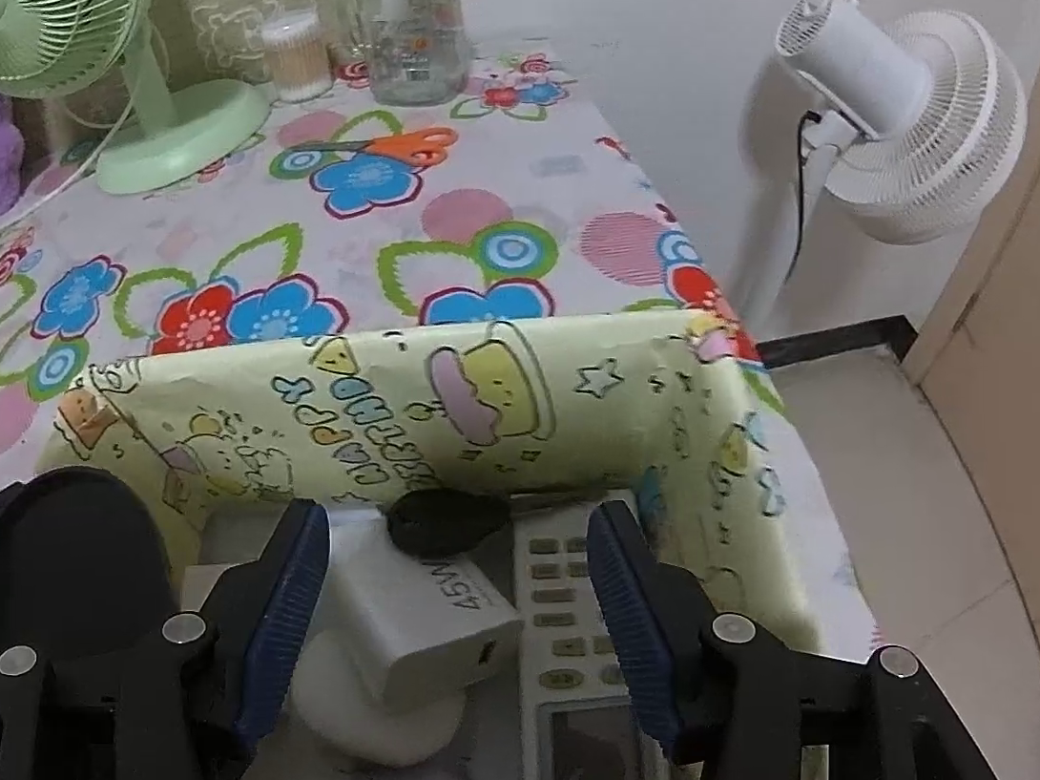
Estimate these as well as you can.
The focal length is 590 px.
Of the cotton swab jar and the black key, which is physically wider?
Answer:
the cotton swab jar
Against the yellow cartoon-print storage box at column 423, row 418, is the white floor fan nearer to or farther from the camera? Reply closer or farther.
Answer:
farther
Look at the cotton swab jar: is the grey remote control to its left or its right in the photo?
Answer:
right
To be horizontally centred in the wrist-camera photo, does the white floor fan need to move right or left?
Answer:
left
